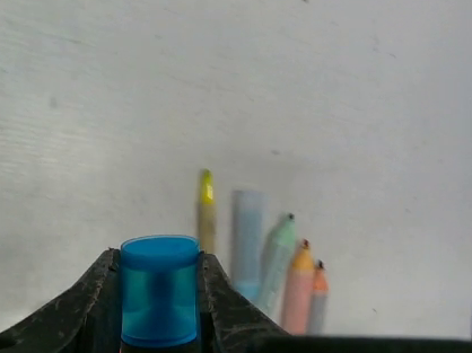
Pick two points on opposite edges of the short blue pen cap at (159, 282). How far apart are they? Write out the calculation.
True span: about 3.8 cm
Endpoints: (159, 236), (159, 346)
Span in pixels = 346 - 236 = 110 px
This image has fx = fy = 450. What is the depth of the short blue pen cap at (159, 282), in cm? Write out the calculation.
Depth = focal length * true span / span in pixels = 450 * 3.8 / 110 = 15.5 cm
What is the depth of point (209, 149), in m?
0.343
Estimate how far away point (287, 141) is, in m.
0.390
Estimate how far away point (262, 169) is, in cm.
37.5
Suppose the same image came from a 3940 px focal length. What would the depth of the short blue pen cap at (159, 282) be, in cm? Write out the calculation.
Depth = focal length * true span / span in pixels = 3940 * 3.8 / 110 = 136.1 cm
